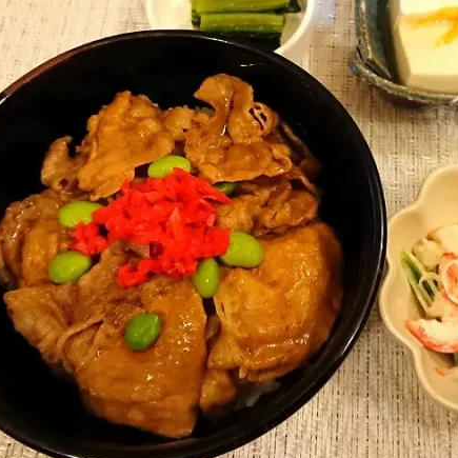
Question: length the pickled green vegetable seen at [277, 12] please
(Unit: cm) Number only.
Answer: 5.5

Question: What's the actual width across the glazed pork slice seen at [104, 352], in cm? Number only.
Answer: 5.2

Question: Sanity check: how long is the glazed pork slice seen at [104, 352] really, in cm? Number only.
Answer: 7.4

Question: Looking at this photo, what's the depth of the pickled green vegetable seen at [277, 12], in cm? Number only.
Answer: 39.7

